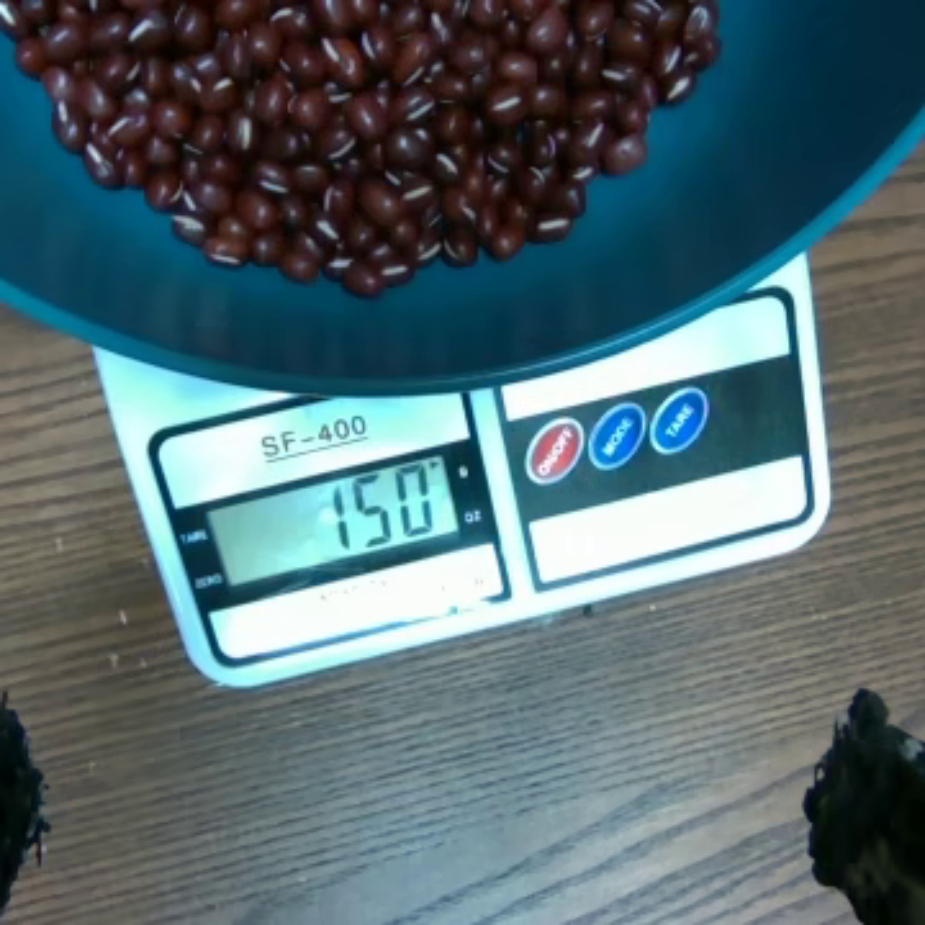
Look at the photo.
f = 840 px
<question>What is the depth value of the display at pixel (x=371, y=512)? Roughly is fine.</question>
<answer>18 cm</answer>
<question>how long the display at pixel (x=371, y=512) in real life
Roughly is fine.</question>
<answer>5 cm</answer>
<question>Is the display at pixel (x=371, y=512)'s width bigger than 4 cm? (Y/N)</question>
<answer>N</answer>
